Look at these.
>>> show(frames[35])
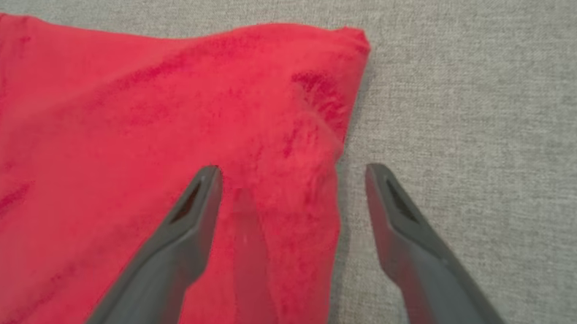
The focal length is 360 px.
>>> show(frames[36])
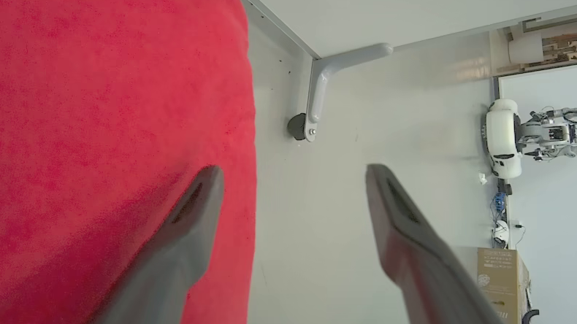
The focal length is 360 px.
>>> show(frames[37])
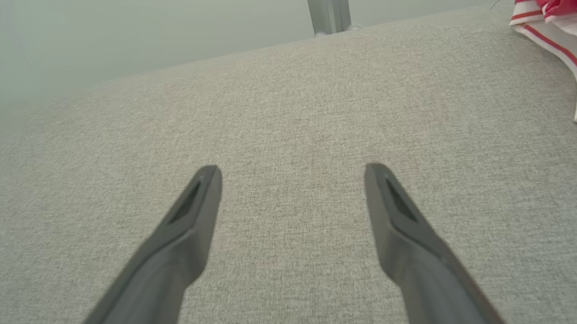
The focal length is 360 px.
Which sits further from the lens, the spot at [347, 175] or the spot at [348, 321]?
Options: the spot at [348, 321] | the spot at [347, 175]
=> the spot at [347, 175]
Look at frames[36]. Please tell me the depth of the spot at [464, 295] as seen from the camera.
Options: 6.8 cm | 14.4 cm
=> 6.8 cm
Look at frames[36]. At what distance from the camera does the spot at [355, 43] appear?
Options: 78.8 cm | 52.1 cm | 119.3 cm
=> 78.8 cm
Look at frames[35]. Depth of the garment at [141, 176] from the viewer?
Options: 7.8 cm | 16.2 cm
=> 16.2 cm
